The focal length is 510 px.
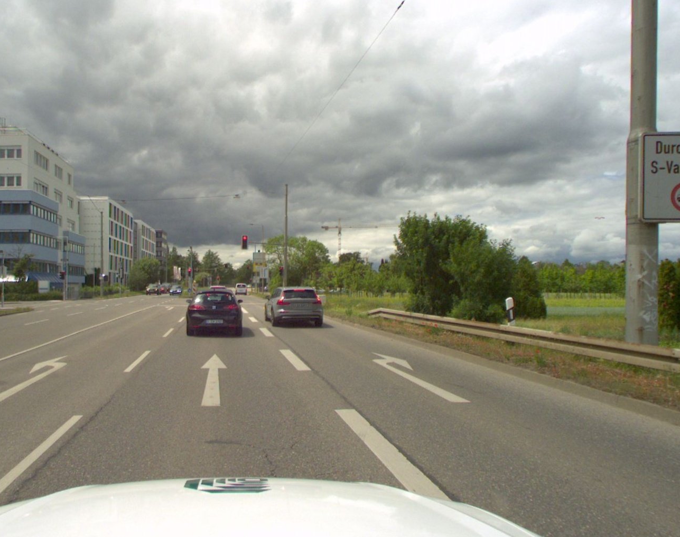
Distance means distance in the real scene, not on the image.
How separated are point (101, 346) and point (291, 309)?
7.49 metres

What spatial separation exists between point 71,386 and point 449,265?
913 cm

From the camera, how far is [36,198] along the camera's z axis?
60.1 meters

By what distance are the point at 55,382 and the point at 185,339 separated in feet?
21.8

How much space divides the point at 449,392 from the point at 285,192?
42176mm

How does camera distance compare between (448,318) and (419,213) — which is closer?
(448,318)

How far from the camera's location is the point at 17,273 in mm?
49880

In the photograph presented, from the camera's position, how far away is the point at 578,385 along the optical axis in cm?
784

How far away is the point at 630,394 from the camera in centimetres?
708

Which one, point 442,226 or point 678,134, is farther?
point 442,226

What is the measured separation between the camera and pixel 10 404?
5.89 meters

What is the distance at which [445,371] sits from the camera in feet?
30.8

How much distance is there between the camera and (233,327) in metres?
14.7

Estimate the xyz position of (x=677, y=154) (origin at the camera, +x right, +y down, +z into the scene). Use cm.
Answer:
(454, -155, 858)

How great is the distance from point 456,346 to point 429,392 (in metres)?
4.26

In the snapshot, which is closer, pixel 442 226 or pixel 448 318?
pixel 448 318

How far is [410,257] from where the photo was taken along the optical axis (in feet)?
55.2

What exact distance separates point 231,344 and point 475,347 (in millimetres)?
5678

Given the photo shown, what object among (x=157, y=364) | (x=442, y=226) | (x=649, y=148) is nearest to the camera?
(x=649, y=148)

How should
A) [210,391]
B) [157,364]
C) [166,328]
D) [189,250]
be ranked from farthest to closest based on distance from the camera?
[189,250], [166,328], [157,364], [210,391]

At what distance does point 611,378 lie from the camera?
301 inches

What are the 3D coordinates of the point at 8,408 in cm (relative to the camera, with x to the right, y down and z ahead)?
(-414, 175, 563)

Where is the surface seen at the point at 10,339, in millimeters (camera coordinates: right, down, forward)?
(-9830, 2095, 13512)
